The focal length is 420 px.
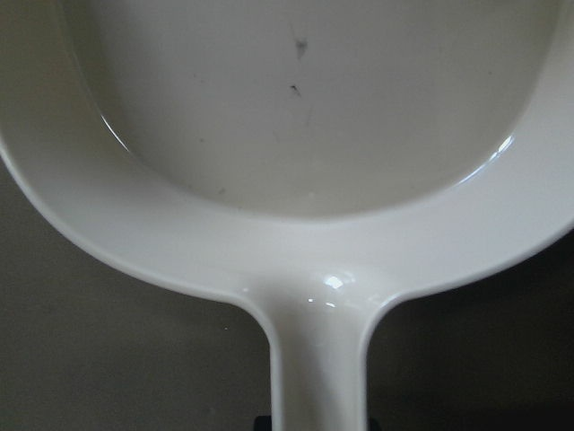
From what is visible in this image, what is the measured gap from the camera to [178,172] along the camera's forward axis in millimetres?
179

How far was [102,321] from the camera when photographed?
193 mm

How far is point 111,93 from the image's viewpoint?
0.570 ft

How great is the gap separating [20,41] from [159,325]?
12.8 cm

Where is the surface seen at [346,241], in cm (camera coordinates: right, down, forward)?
(2.4, 0.9, 16.8)

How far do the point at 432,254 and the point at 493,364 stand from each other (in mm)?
78

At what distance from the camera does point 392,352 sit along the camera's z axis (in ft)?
0.630

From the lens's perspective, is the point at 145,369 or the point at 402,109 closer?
the point at 402,109

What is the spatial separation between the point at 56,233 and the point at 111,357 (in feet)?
0.207

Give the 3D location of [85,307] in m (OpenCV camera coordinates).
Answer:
(-0.093, 0.041, 0.192)

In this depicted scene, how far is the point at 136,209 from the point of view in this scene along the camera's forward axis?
16.4 cm

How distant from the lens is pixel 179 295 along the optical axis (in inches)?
7.48

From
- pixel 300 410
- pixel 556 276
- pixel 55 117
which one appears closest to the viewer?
pixel 300 410

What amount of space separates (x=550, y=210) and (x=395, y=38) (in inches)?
3.40

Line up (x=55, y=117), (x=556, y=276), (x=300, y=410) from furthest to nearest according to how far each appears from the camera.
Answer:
(x=556, y=276), (x=55, y=117), (x=300, y=410)

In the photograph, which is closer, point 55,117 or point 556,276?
point 55,117

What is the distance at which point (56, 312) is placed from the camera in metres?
0.193

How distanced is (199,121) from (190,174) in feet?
0.074

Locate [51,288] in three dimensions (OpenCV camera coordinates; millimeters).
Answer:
(-108, 32, 191)

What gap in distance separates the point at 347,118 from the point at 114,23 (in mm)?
102

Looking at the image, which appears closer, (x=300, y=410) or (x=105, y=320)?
(x=300, y=410)

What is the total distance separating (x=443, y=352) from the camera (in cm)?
19.1

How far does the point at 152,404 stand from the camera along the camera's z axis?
19.9 centimetres
